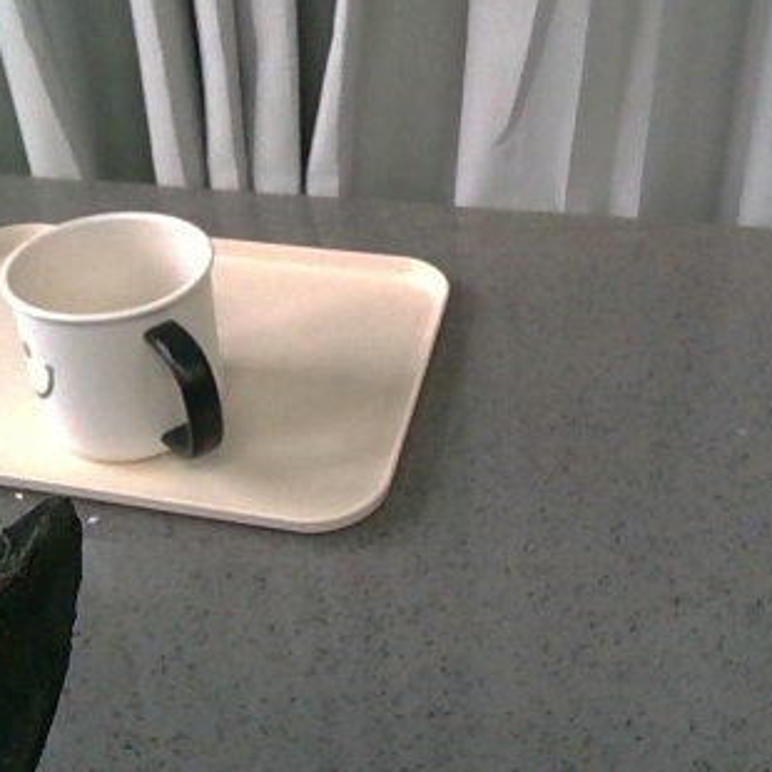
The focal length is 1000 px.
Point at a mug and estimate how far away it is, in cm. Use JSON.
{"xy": [105, 329], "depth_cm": 41.8}
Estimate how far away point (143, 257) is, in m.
0.495
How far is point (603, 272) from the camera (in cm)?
62.0
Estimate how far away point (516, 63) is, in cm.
60.6
